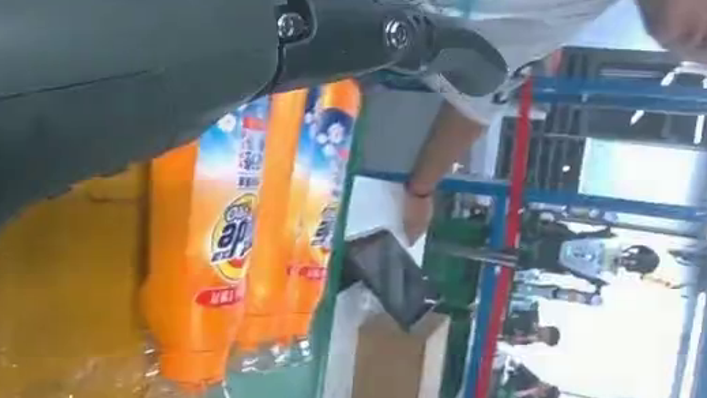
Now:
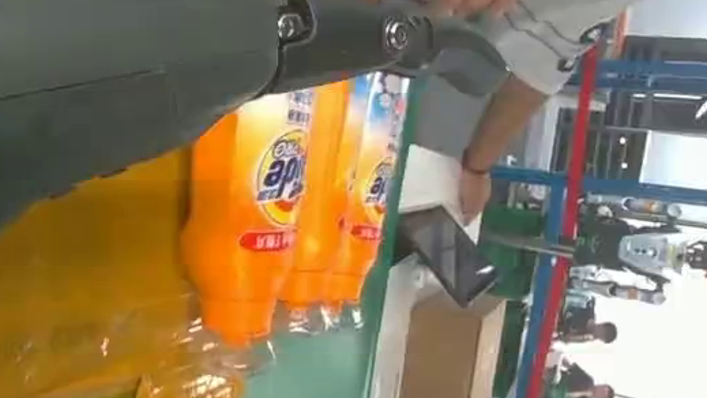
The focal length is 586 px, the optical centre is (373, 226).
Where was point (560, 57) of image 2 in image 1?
[495, 92]
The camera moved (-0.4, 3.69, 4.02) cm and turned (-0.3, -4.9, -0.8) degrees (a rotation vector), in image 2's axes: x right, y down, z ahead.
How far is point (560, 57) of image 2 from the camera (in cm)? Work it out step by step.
Same point in image 1: (495, 92)
Lens distortion: small
Corrected for the turn = (495, 92) rotated by (0.3, 4.9, 0.8) degrees = (550, 88)
Disparity in y = 88 − 57 = 31 px
Pixels from centre = 88 − 226 = -138 px
Depth = (focal length × move down − pixels from centre × move ahead) / disparity = (586 × 3.69 − (-138) × 4.02) / 31 = (2162.34 − (-554.76)) / 31 = 2717.1 / 31 = 87.6 cm
